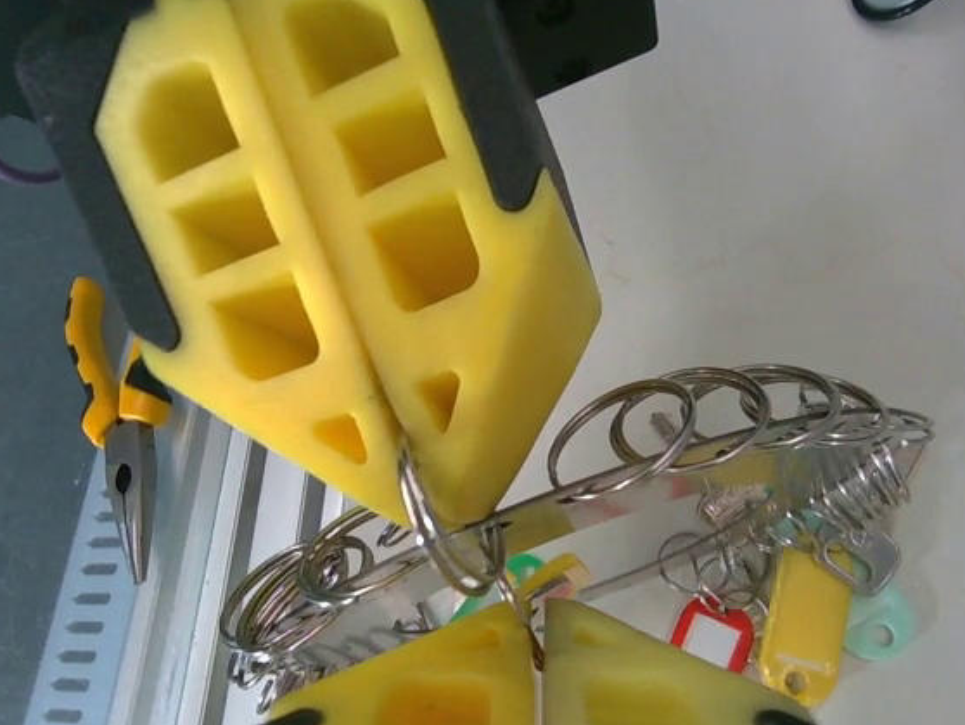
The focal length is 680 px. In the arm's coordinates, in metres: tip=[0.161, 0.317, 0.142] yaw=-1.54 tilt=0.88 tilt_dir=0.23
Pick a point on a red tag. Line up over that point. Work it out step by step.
Red tag: at (713, 635)
Spot straight below the gripper: (639, 659)
Error right in the image ~ 0.023 m
Error up in the image ~ 0.006 m
Image right, in the arm's axes = (cos(yaw), sin(yaw)) = (cos(-1.54), sin(-1.54)) = (0.031, -1.000)
Image up, in the arm's axes = (-sin(yaw), cos(yaw)) = (1.000, 0.031)
Move = error right * image right + error up * image up = 0.023 * (0.031, -1.000) + 0.006 * (1.000, 0.031) = (0.007, -0.023) m
Goal = tip + move = (0.161, 0.317) + (0.007, -0.023) = (0.168, 0.294) m
Distance to move = sqrt(0.007**2 + (-0.023)**2) = 0.024 m
Lined up already (within 0.02 m)? 0.024 >= 0.02, so no
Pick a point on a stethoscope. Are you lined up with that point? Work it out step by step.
Stethoscope: at (877, 6)
Spot straight below the gripper: (639, 659)
Error right in the image ~ 0.109 m
Error up in the image ~ 0.242 m
Image right, in the arm's axes = (cos(yaw), sin(yaw)) = (cos(-1.54), sin(-1.54)) = (0.031, -1.000)
Image up, in the arm's axes = (-sin(yaw), cos(yaw)) = (1.000, 0.031)
Move = error right * image right + error up * image up = 0.109 * (0.031, -1.000) + 0.242 * (1.000, 0.031) = (0.245, -0.101) m
Goal = tip + move = (0.161, 0.317) + (0.245, -0.101) = (0.406, 0.216) m
Distance to move = sqrt(0.245**2 + (-0.101)**2) = 0.265 m
Lined up (within 0.02 m)? 0.265 >= 0.02, so no
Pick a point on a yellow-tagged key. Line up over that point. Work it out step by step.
Yellow-tagged key: at (808, 609)
Spot straight below the gripper: (639, 659)
Error right in the image ~ 0.048 m
Error up in the image ~ 0.012 m
Image right, in the arm's axes = (cos(yaw), sin(yaw)) = (cos(-1.54), sin(-1.54)) = (0.031, -1.000)
Image up, in the arm's axes = (-sin(yaw), cos(yaw)) = (1.000, 0.031)
Move = error right * image right + error up * image up = 0.048 * (0.031, -1.000) + 0.012 * (1.000, 0.031) = (0.013, -0.048) m
Goal = tip + move = (0.161, 0.317) + (0.013, -0.048) = (0.174, 0.269) m
Distance to move = sqrt(0.013**2 + (-0.048)**2) = 0.050 m
Lined up already (within 0.02 m)? 0.050 >= 0.02, so no
